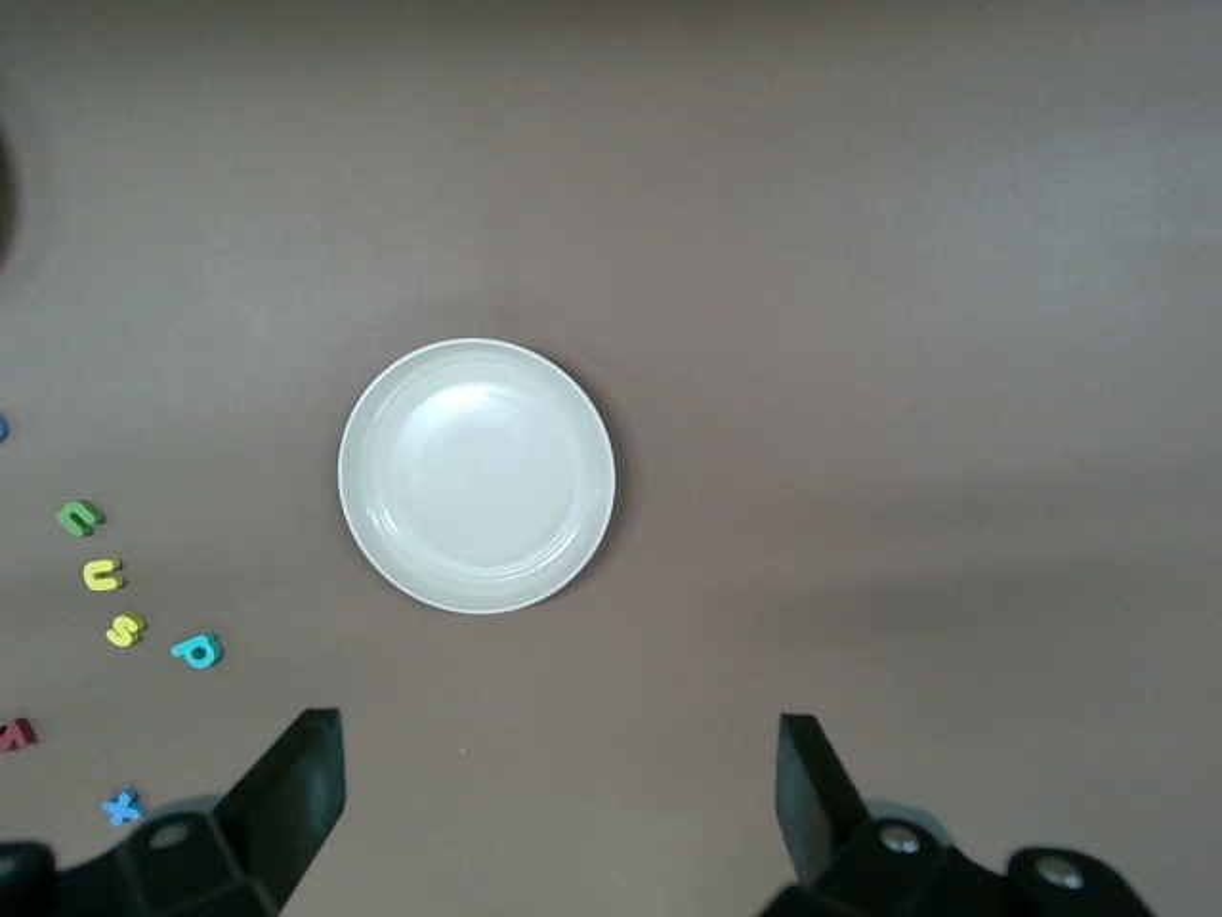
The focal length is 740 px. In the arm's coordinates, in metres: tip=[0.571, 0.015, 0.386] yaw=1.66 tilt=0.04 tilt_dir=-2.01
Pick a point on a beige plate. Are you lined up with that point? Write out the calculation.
Beige plate: at (478, 478)
Going straight down, the gripper lands at: (614, 496)
Gap right in the image ~ -0.100 m
Gap up in the image ~ 0.012 m
Image right, in the arm's axes = (cos(yaw), sin(yaw)) = (cos(1.66), sin(1.66)) = (-0.089, 0.996)
Image up, in the arm's axes = (-sin(yaw), cos(yaw)) = (-0.996, -0.089)
Move = gap right * image right + gap up * image up = -0.100 * (-0.089, 0.996) + 0.012 * (-0.996, -0.089) = (-0.003, -0.101) m
New position = tip + move = (0.571, 0.015) + (-0.003, -0.101) = (0.568, -0.086) m
Length of the move = sqrt((-0.003)**2 + (-0.101)**2) = 0.101 m
Lined up (within 0.02 m)? 0.101 >= 0.02, so no
